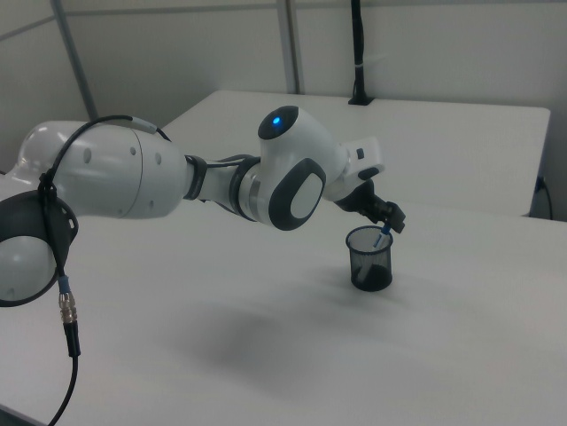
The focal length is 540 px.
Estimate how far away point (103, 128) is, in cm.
60.6
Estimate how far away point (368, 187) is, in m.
0.905
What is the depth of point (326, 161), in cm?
81.5
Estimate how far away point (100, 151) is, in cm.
58.4
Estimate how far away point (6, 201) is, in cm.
51.9
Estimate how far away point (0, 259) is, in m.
0.491
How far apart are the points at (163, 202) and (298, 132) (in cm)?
23.3
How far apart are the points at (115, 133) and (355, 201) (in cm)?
43.2
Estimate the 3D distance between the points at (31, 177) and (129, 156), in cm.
10.3
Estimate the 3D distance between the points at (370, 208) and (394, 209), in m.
0.041
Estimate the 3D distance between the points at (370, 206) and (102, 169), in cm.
48.7
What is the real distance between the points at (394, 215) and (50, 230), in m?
0.575
